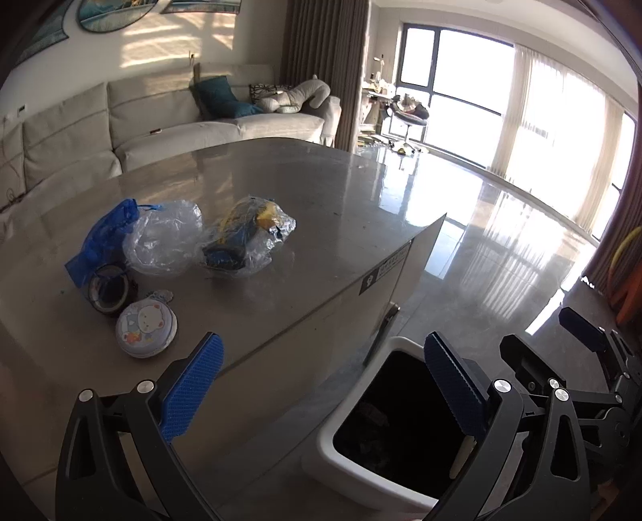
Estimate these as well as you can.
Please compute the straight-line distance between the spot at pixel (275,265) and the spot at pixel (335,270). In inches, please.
2.4

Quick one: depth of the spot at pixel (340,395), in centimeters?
53.4

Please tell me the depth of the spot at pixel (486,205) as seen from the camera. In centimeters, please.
178.2

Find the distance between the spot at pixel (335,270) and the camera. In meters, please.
0.254

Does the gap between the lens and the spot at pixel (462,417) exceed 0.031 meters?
Yes

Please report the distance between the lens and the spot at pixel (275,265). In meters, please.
0.250

